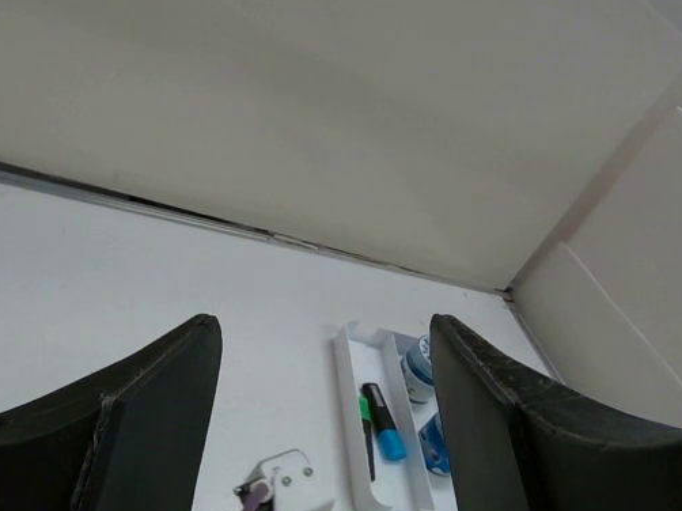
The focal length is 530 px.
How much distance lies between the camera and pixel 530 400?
0.083m

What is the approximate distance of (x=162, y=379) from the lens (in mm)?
104

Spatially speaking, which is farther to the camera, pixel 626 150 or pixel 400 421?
pixel 626 150

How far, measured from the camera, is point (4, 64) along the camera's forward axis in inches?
23.82

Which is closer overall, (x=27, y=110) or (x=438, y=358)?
(x=438, y=358)

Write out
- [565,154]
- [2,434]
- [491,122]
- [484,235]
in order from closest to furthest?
[2,434] → [491,122] → [565,154] → [484,235]

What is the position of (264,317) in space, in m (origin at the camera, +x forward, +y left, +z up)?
(0.698, 0.100, -0.081)

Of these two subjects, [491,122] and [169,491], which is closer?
[169,491]

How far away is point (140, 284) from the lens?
637 millimetres

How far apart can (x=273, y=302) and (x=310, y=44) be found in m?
0.342

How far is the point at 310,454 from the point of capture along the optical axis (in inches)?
22.47

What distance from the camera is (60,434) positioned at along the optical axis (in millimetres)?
69

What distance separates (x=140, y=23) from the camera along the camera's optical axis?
0.615 meters

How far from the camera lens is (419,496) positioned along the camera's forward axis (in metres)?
0.588

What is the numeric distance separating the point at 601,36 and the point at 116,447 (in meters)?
0.907

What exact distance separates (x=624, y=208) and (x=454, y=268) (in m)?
0.327

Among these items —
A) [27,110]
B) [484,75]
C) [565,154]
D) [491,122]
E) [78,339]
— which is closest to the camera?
[78,339]

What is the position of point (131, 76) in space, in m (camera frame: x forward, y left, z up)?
(0.651, 0.256, 0.218)

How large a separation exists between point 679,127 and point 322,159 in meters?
0.617

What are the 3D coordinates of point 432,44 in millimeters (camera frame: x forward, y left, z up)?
(732, -126, 290)

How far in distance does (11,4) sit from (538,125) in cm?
74.7

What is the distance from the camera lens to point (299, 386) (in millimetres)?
636

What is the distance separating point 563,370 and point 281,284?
59.2 centimetres
